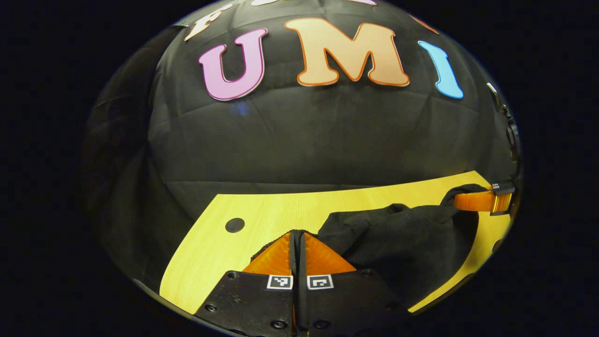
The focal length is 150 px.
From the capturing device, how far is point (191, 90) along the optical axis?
0.365 m

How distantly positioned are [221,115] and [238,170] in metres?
0.219

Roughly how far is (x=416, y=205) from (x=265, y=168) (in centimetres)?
46.6

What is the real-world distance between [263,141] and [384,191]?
397 mm

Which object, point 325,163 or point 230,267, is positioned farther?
point 325,163

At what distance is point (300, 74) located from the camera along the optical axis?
320 millimetres

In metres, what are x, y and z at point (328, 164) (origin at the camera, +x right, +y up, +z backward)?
(0.090, 0.022, -0.446)

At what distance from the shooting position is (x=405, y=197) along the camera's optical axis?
32.8 cm

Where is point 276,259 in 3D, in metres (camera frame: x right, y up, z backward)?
(-0.016, -0.072, -0.087)

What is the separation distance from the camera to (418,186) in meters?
0.353

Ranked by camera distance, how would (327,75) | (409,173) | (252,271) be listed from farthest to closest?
(409,173) > (327,75) > (252,271)

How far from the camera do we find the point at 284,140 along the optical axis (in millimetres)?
423

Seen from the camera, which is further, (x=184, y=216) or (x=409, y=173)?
(x=184, y=216)

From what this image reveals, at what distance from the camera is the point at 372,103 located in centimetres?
34.0

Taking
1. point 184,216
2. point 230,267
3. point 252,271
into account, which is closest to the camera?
point 252,271

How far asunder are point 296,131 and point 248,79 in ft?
0.783

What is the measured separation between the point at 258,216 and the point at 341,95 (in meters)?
0.412

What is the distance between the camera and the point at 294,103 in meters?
0.367

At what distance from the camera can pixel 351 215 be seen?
11.84 inches

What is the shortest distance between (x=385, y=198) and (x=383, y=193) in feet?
0.091

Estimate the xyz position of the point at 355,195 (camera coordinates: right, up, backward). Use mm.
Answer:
(154, -79, -379)

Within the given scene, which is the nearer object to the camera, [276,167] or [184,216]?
[276,167]

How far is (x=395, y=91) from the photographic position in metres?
0.306
